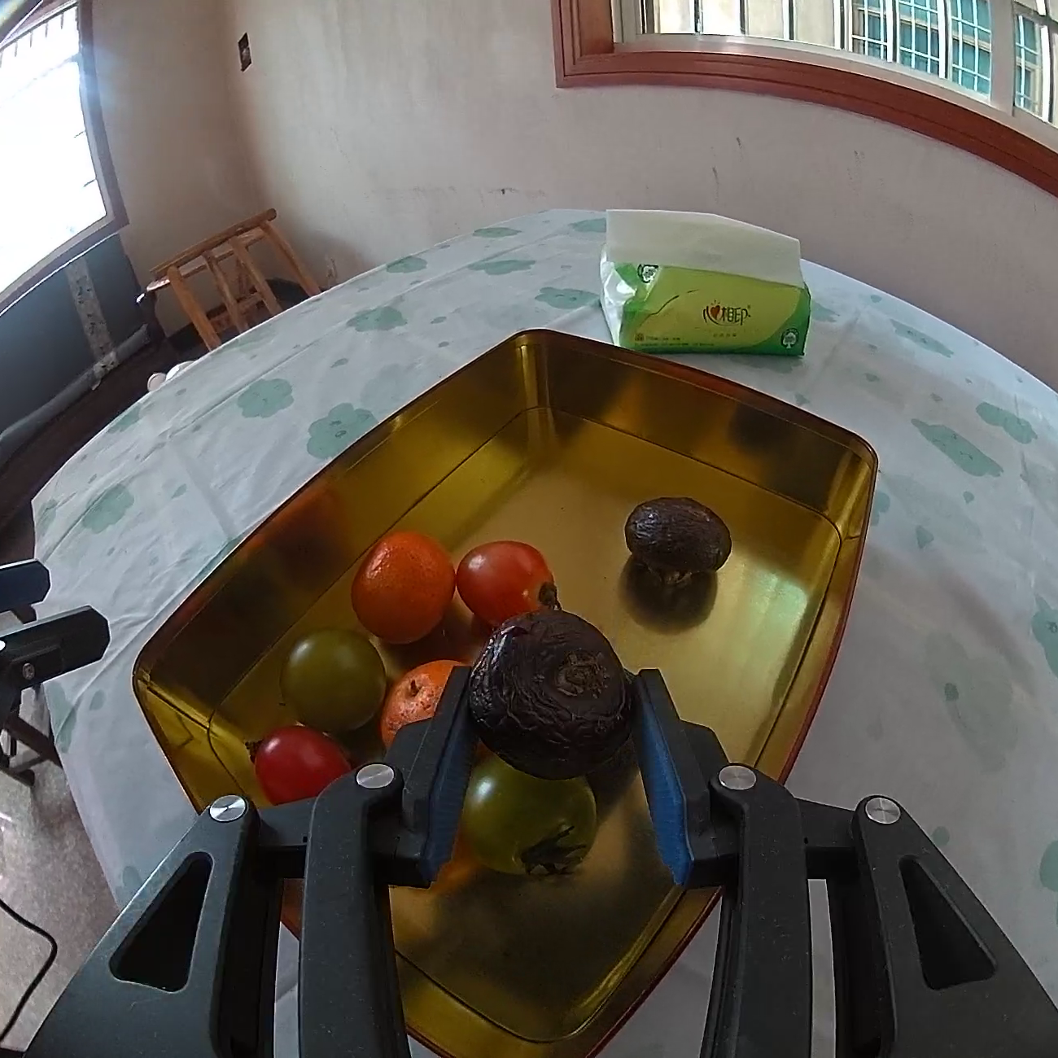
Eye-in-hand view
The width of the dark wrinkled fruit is 37 millimeters.
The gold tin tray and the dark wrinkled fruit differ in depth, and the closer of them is the dark wrinkled fruit.
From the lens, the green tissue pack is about 270 millimeters away.
